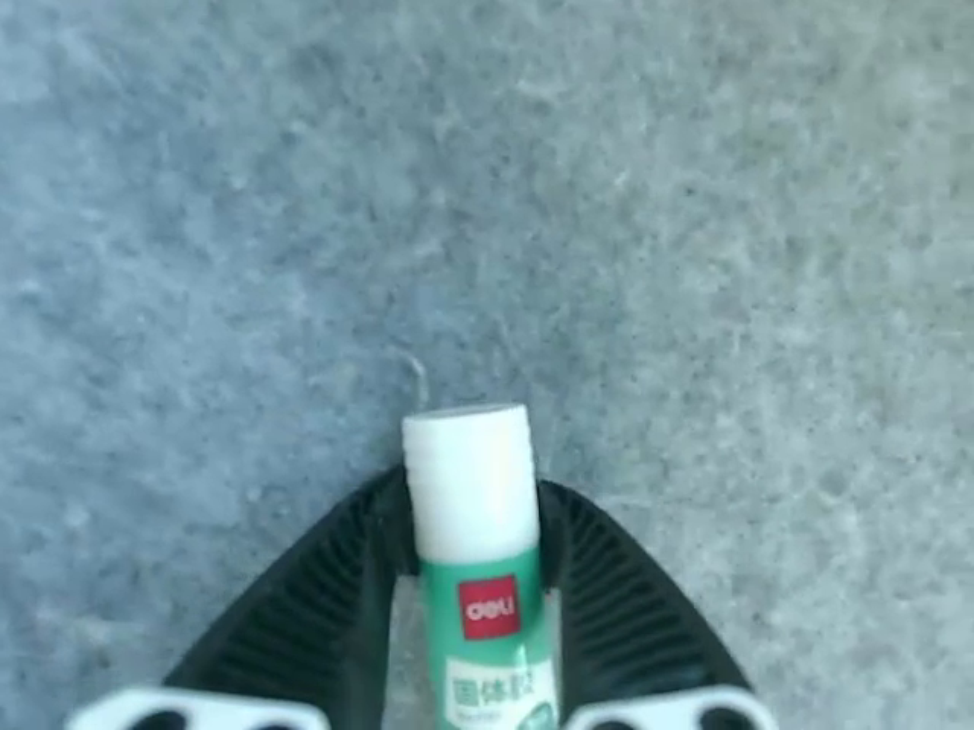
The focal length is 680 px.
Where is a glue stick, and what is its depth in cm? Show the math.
Pixel: (469, 457)
Edges: (422, 578), (539, 565)
Size in pixels = √((539 − 422)² + (578 − 565)²) = 118 px
True size ≈ 2.0 cm
Depth = focal length × true size / size in pixels = 680 × 2.0 / 118 = 11.5 cm
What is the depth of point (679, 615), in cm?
9.4
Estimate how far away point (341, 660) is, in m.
0.087
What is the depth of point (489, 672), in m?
0.120
